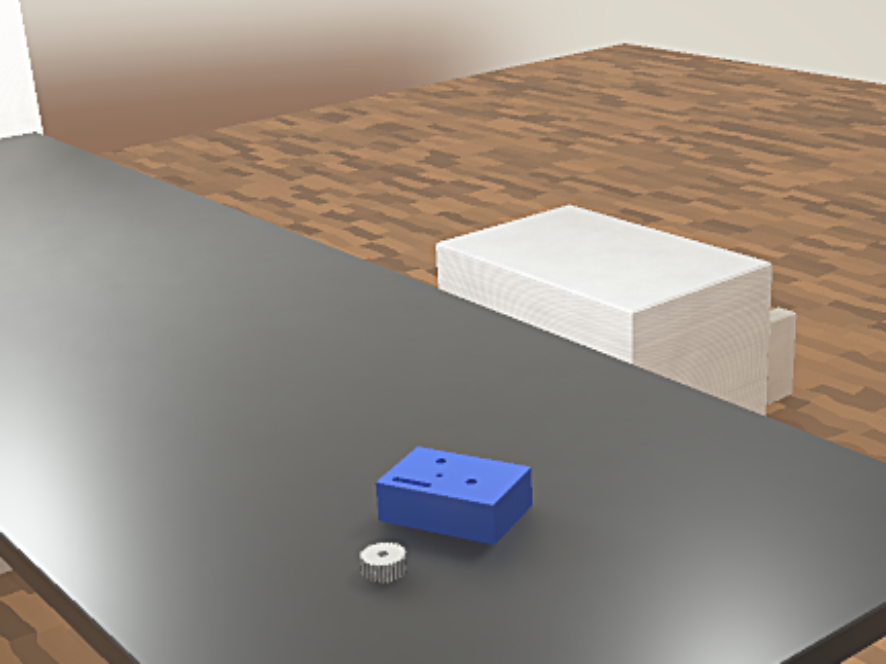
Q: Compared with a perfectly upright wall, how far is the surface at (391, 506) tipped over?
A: 0°
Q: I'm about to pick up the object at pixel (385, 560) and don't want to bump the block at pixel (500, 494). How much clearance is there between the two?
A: 4.9 centimetres
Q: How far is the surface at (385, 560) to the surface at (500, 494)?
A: 10.6 centimetres
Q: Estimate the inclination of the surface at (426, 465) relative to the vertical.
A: 89°
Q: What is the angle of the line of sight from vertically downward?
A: 69°
